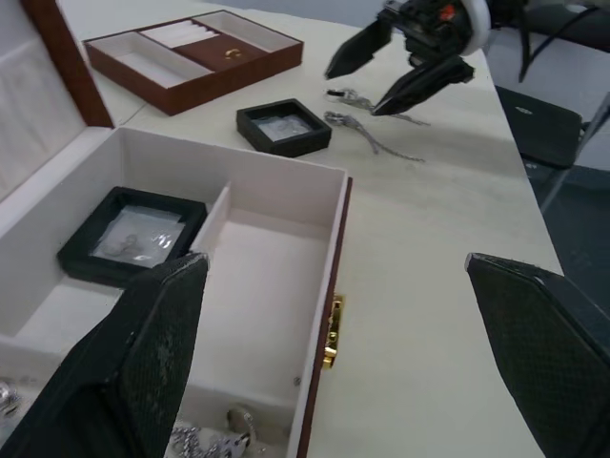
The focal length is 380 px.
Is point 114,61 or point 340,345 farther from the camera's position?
point 114,61

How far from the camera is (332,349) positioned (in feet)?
0.543

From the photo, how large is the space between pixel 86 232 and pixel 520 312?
241 mm

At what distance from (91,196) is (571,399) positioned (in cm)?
26.0

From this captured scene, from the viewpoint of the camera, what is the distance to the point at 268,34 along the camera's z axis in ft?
1.653

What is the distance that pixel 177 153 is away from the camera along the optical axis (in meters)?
0.259

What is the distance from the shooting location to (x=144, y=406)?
63 millimetres

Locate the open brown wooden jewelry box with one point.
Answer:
(315, 285)

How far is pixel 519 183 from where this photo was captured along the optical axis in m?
0.352

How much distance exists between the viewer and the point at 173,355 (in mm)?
76

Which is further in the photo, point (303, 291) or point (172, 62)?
point (172, 62)

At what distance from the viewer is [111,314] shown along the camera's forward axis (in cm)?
6.6

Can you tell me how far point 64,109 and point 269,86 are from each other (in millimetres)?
249

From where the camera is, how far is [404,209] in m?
0.310

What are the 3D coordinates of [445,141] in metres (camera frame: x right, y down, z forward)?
(0.145, -0.085, 0.392)

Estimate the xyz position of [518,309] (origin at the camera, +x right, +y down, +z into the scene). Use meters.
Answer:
(0.044, 0.018, 0.078)

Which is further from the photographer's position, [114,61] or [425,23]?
[114,61]

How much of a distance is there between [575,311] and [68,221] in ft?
0.816
